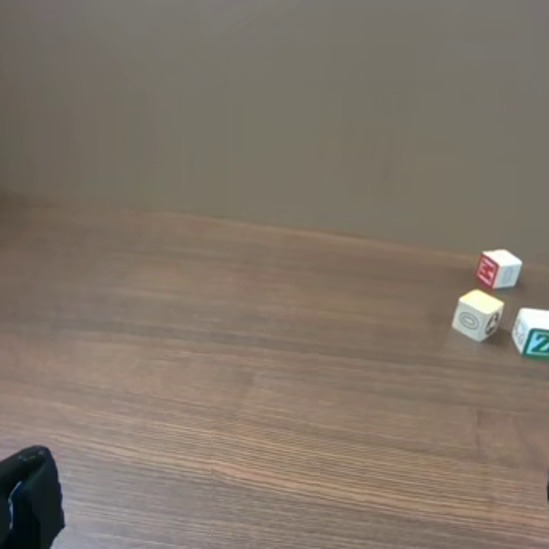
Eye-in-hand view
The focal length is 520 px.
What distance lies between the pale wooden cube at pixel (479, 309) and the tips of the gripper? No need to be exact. About 38 cm.
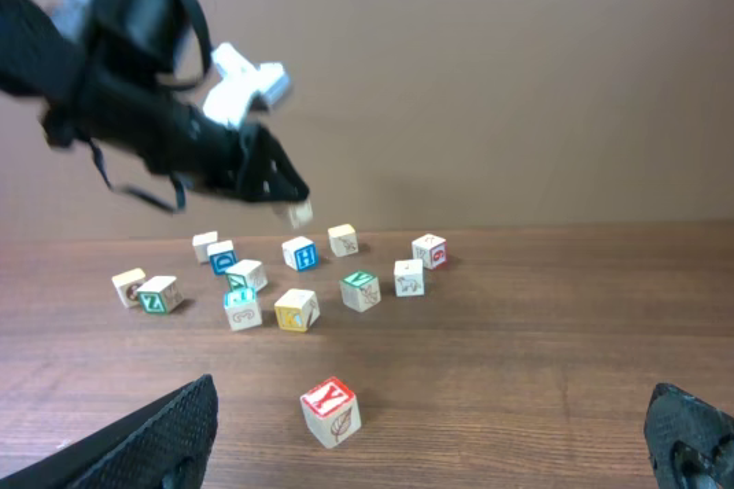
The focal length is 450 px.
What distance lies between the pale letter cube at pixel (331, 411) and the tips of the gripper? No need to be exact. About 24 cm.
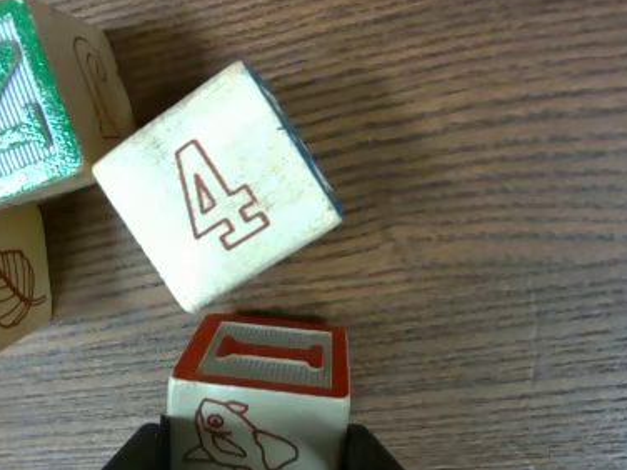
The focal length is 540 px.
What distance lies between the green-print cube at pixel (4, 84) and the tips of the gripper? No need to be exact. About 7 cm.
